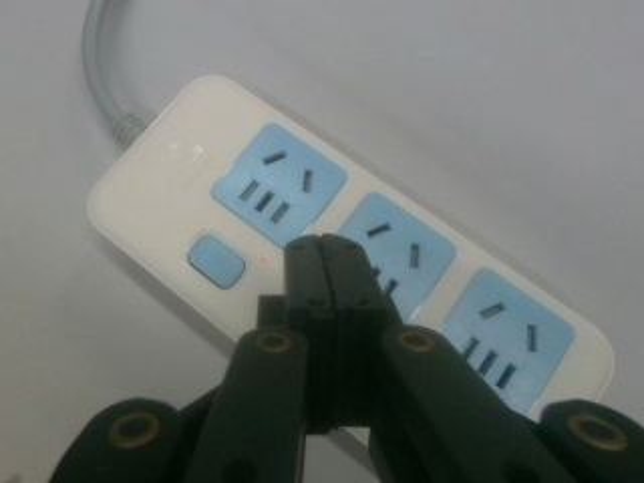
Q: Please report the distance between the lens and the blue button located at [214, 264]. Round it.
A: 0.14m
Q: How far from the camera would you say pixel [298, 149] is? Round it.
A: 0.15m
Q: Is the camera closer to pixel [147, 45] than to the strip located at [180, 170]? Yes or no?
A: No
Q: Tell me the distance between the camera and pixel [286, 59]. Round it.
A: 0.19m
Q: I'd like the distance from the camera to pixel [554, 385]. Round it.
A: 0.13m
Q: Which is farther away in this picture, pixel [57, 355] or pixel [582, 59]?
A: Pixel [582, 59]
Q: Distance of pixel [465, 306] from the lens? Round it.
A: 0.14m
